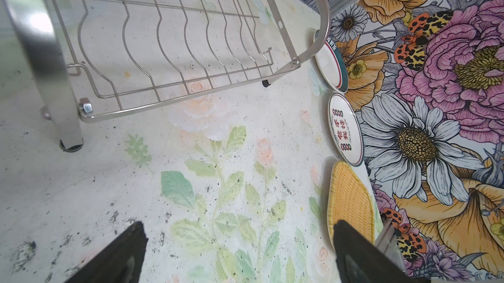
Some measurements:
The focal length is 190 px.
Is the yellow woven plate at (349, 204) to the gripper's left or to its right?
Right

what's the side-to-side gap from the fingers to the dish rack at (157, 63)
11 cm to the left

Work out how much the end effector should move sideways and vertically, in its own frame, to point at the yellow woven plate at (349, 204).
25 cm to the right; 27 cm down

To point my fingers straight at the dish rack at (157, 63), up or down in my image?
Up

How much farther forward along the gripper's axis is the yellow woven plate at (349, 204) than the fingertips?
26 cm

